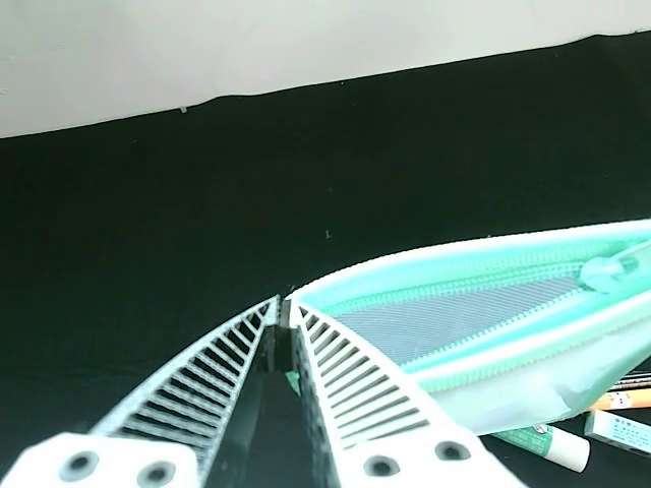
the point at column 174, row 334 range from camera (m): 0.345
viewer distance to the point at column 622, row 183 (m): 0.382
the point at column 366, row 370 vs the point at column 57, row 217 nearer camera: point at column 366, row 370
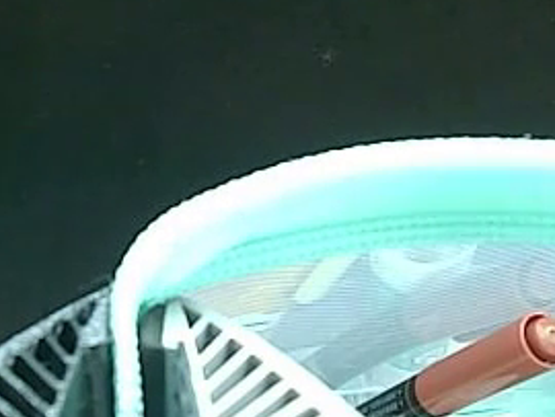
the point at column 309, row 118 range from camera (m): 0.288
viewer distance to the point at column 323, row 210 (m): 0.144
the point at column 23, row 274 vs the point at column 153, row 307 nearer camera: point at column 153, row 307
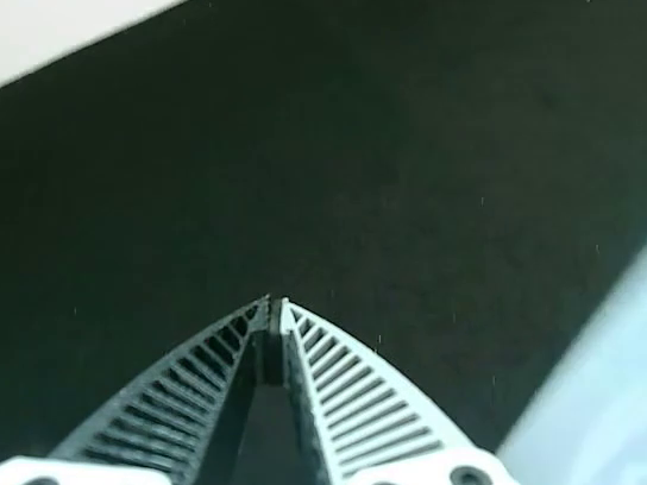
the point at column 224, row 176 range from camera (m): 0.268
viewer distance to the point at column 473, row 68 (m): 0.296
the point at column 481, row 89 vs the pouch at column 646, row 391 nearer camera: pouch at column 646, row 391
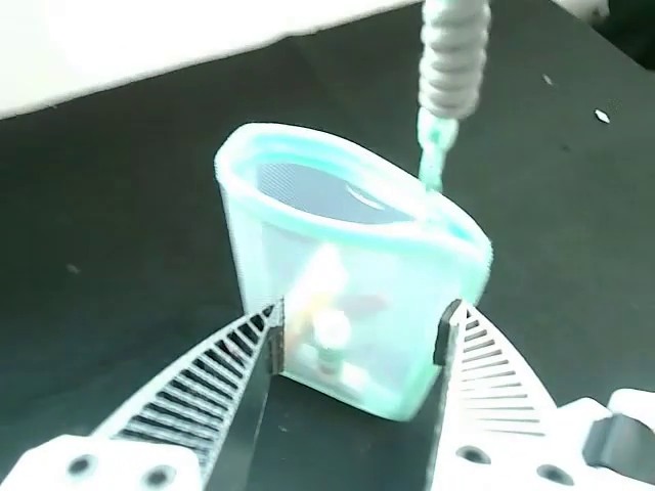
the point at column 525, row 346 range from camera (m): 0.385
viewer distance to the point at column 549, row 274 (m): 0.416
the point at column 451, row 475 vs the point at column 526, row 295 nearer camera: point at column 451, row 475
